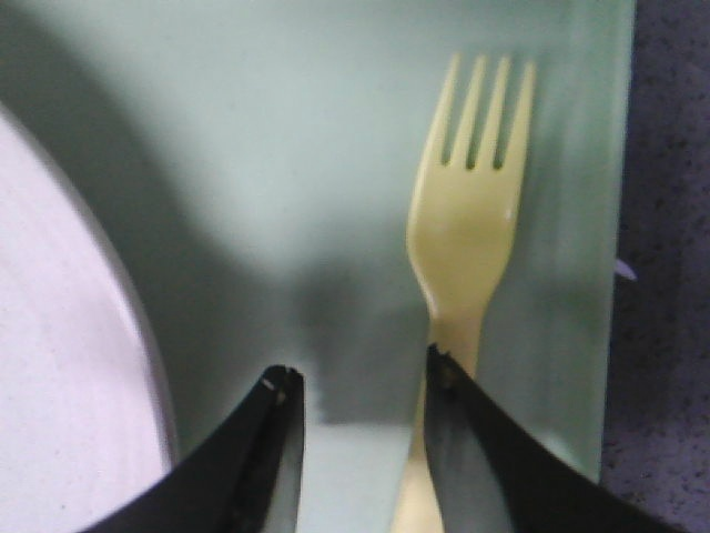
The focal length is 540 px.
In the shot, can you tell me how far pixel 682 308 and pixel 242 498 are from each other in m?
0.117

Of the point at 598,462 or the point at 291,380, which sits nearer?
the point at 291,380

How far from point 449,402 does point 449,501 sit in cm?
1.8

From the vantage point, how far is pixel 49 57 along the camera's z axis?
128 millimetres

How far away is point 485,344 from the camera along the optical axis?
0.137 m

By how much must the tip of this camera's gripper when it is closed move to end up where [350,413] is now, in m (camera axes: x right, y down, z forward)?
(-0.003, 0.010, 0.026)

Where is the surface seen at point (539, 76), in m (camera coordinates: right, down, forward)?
(0.043, -0.040, 0.125)

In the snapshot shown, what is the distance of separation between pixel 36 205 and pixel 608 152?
12.9cm

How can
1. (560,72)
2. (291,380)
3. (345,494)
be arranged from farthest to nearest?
(345,494)
(560,72)
(291,380)

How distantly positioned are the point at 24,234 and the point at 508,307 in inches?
4.69

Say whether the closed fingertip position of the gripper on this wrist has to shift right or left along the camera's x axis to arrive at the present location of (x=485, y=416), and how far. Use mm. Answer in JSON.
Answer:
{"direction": "right", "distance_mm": 18}

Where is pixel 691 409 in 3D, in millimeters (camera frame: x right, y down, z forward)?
(86, 39, 140)

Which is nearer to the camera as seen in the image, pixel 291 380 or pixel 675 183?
pixel 291 380

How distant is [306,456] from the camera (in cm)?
14.5

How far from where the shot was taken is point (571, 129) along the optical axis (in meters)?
0.126

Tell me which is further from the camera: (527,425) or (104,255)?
(527,425)

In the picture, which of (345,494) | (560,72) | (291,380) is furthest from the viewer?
(345,494)

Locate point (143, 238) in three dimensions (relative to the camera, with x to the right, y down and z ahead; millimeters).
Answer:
(-51, -4, 136)

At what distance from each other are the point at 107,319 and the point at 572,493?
0.103 m

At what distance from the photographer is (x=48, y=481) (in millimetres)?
148

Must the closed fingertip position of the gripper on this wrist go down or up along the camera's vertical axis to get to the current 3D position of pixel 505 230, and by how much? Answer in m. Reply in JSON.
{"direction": "up", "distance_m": 0.037}

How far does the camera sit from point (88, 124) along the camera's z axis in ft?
0.429

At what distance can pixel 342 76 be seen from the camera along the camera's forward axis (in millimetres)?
127

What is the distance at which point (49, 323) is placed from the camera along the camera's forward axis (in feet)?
0.458

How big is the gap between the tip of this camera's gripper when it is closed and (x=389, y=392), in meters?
0.026

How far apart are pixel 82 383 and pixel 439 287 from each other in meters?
0.095

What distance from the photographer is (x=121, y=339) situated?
12.2 cm
